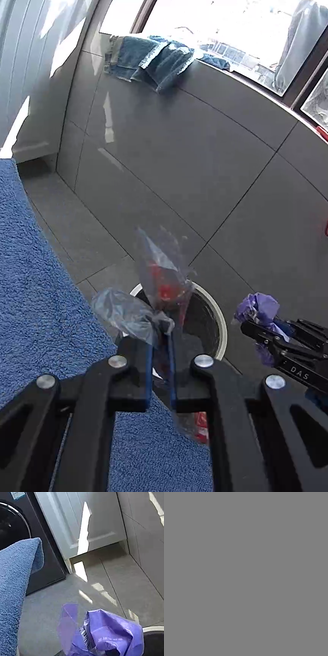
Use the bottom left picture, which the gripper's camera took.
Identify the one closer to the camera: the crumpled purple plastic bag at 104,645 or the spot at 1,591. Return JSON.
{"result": "crumpled purple plastic bag at 104,645"}
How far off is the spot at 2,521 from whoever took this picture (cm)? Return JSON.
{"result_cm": 86}
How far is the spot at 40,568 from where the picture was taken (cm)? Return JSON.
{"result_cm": 57}
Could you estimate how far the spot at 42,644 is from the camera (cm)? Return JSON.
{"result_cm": 78}
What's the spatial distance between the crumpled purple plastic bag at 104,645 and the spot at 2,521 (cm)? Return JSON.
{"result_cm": 94}
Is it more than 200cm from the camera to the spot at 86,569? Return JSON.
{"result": false}
